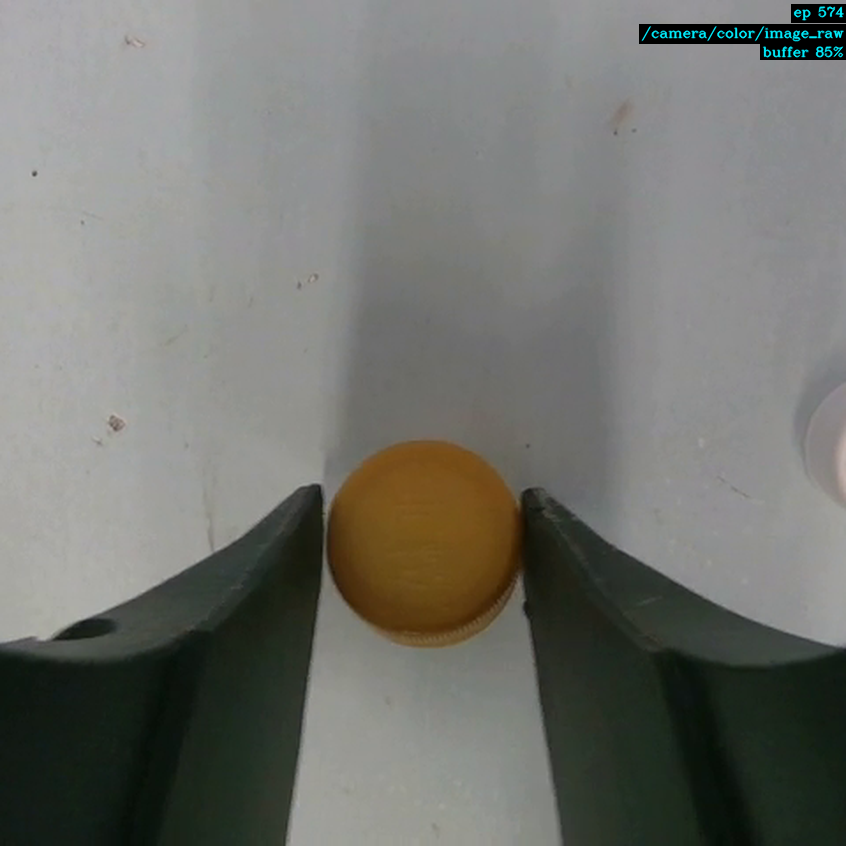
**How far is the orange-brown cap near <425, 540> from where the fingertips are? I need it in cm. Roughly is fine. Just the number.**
2

